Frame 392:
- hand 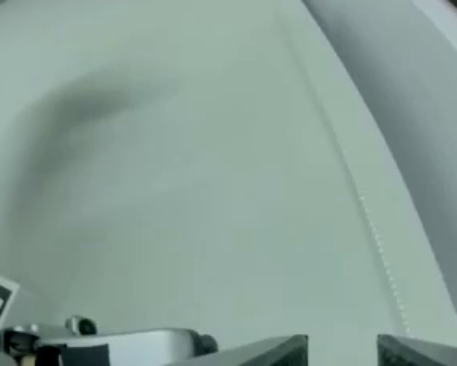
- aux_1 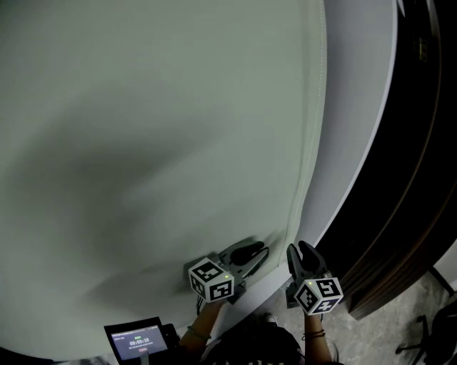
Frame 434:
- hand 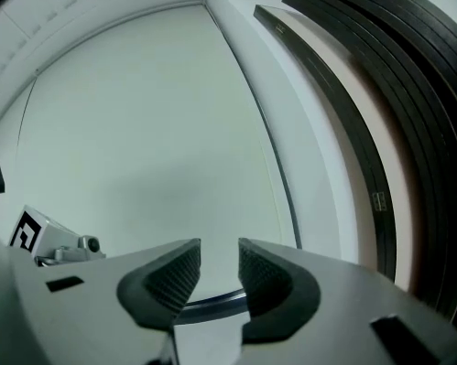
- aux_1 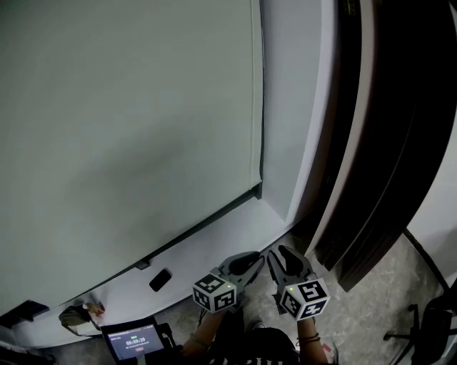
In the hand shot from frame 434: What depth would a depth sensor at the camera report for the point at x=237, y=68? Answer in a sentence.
The distance from the camera to the point at x=237, y=68 comes out to 627mm.
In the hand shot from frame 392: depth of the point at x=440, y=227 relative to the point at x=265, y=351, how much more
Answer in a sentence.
Behind the point at x=265, y=351, at a greater camera distance, sits the point at x=440, y=227, by 125mm.
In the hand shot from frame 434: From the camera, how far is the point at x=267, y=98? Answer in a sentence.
Along the camera's viewing axis, the point at x=267, y=98 is 564mm out.
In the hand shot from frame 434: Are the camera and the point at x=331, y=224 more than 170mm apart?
Yes
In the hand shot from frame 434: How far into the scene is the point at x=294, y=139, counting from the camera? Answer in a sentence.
By my estimate, the point at x=294, y=139 is 497mm from the camera.
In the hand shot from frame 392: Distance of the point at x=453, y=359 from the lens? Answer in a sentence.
Seen from the camera, the point at x=453, y=359 lies at a depth of 41mm.
